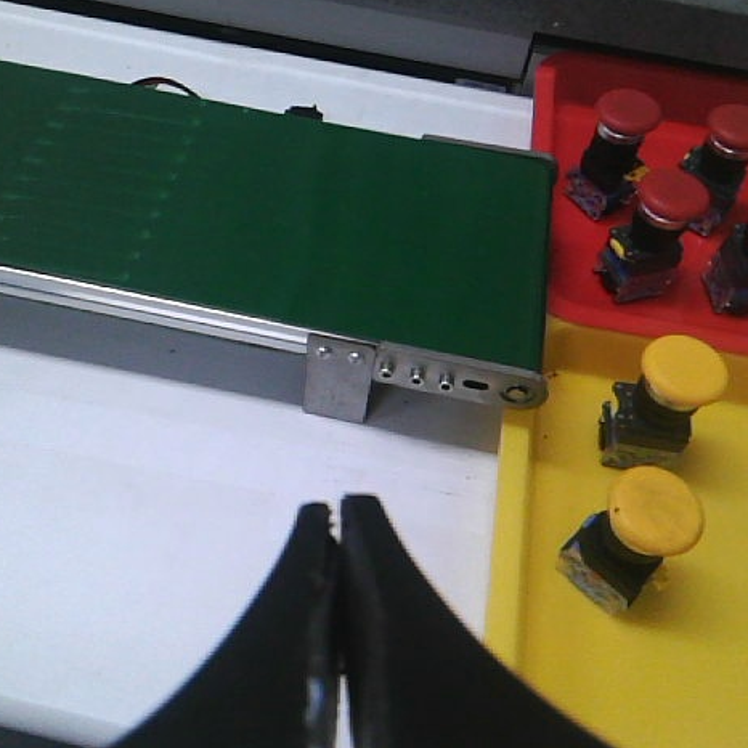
Viewed upside down, would the yellow button at 655,516 look higher in the photo than the red button at 628,111? Answer: yes
If the wrist turned the camera toward the yellow button at 655,516, would it be turning left or right? Answer: right
If this photo were flipped horizontally, would the yellow button at 655,516 appear on the right or left side of the gripper? Answer: left
